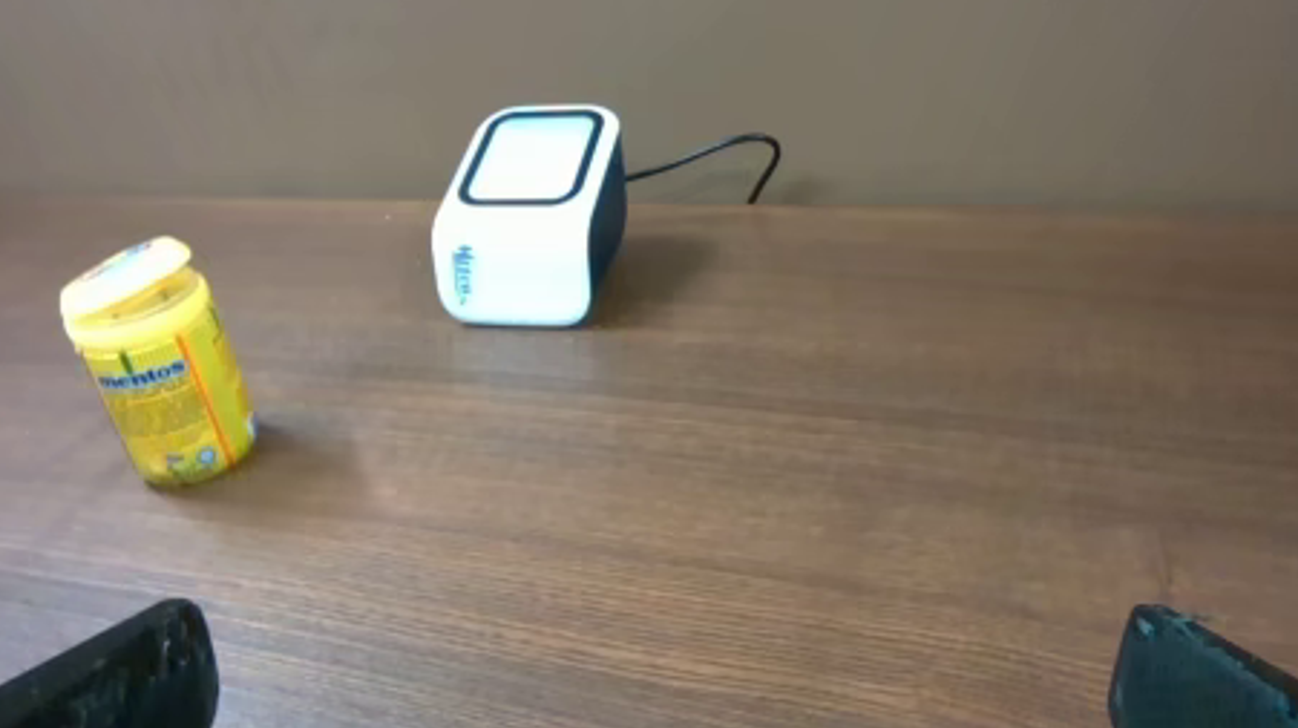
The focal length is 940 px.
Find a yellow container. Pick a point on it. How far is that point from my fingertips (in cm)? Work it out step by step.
Where the fingertips would meet: at (662, 647), depth ≈ 9.5 cm
Yellow container: at (139, 312), depth ≈ 38.2 cm
Forward = object depth - fingertip depth = 38.2 - 9.5 = 28.7 cm
Right of the fingertips ≈ -21.6 cm
Down from the fingertips ≈ -3.2 cm
Total distance = sqrt(forward^2 + right^2 + down^2) = sqrt(28.7^2 + (-21.6)^2 + (-3.2)^2) = 36.1 cm
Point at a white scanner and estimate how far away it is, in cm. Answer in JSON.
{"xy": [536, 202], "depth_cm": 50.6}
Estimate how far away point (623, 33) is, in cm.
61.6
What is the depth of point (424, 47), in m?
0.659
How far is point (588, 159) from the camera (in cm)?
52.4
